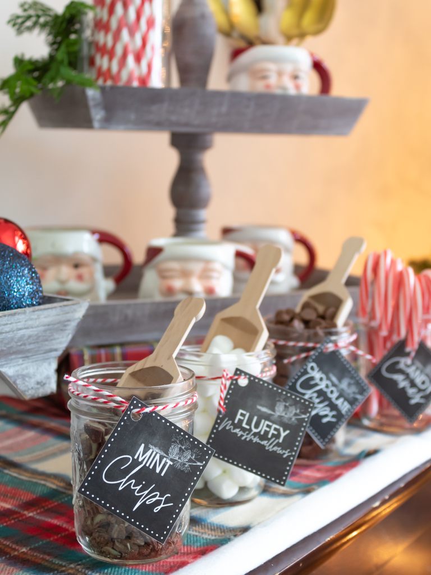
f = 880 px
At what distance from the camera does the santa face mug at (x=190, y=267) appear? 86.9 cm
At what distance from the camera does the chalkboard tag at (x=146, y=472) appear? 58.3 cm
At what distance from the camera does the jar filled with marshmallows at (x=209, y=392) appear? 68.4 cm
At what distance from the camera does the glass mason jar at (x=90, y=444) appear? 60.6 cm
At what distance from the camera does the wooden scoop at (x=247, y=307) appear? 70.7 cm
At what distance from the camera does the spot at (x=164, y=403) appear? 60.0 cm
